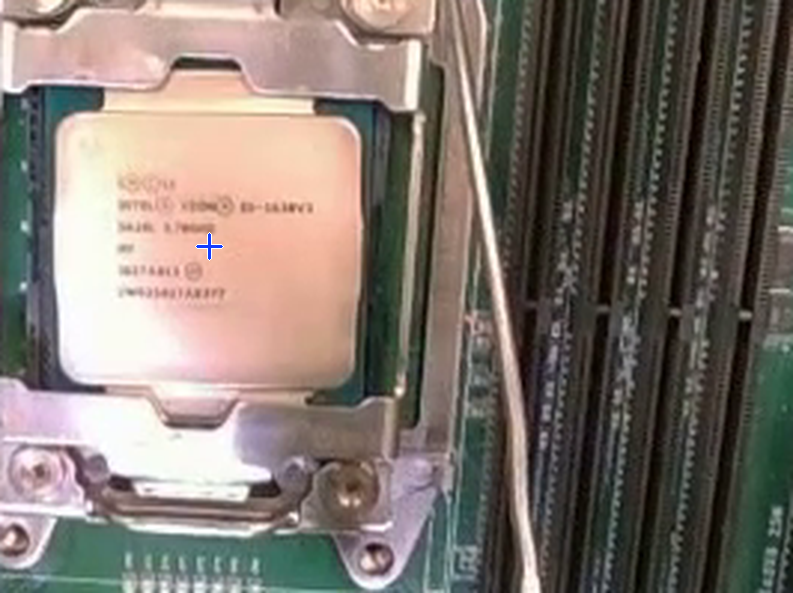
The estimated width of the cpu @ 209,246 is four centimetres.
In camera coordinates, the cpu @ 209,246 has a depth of sixteen centimetres.
